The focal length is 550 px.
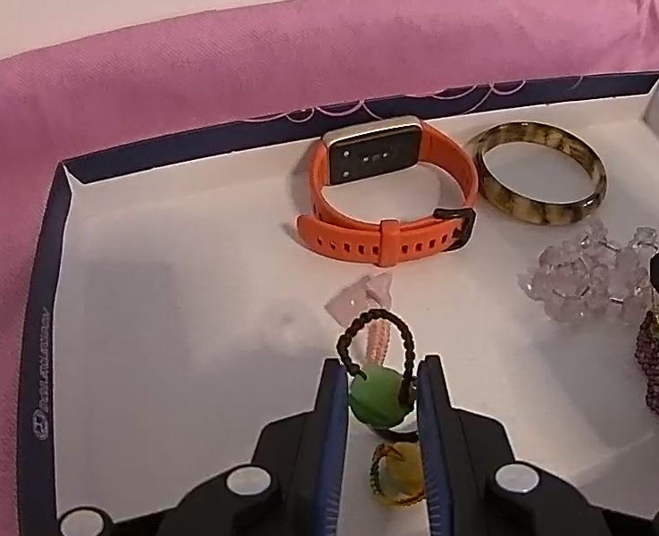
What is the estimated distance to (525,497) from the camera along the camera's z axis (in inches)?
2.89

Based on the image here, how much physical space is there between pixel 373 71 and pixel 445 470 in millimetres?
245

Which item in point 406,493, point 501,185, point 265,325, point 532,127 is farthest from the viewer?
point 532,127

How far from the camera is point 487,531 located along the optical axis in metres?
0.072

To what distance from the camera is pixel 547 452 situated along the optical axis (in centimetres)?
15.1

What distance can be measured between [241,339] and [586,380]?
4.56 inches

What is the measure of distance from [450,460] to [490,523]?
0.015 metres

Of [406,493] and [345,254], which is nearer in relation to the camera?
[406,493]

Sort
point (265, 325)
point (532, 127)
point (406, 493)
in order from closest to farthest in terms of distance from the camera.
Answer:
point (406, 493) < point (265, 325) < point (532, 127)

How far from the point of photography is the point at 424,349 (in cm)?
17.7

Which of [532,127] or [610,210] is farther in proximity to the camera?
[532,127]

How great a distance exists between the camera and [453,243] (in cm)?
20.1

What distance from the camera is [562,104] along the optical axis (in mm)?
242

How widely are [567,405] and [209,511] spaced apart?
0.127 meters

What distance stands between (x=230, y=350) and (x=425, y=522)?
0.082 m

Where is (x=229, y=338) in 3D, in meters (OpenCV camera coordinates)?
(-0.034, 0.024, 0.182)

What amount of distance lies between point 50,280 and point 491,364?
152mm

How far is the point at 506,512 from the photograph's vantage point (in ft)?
0.243

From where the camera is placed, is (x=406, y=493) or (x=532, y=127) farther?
(x=532, y=127)

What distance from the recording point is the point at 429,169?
0.233 meters

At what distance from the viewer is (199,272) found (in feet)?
0.655

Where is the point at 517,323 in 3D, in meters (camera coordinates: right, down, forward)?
(0.065, 0.020, 0.181)

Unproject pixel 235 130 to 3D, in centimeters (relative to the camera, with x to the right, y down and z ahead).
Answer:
(-3.9, -5.5, 21.6)
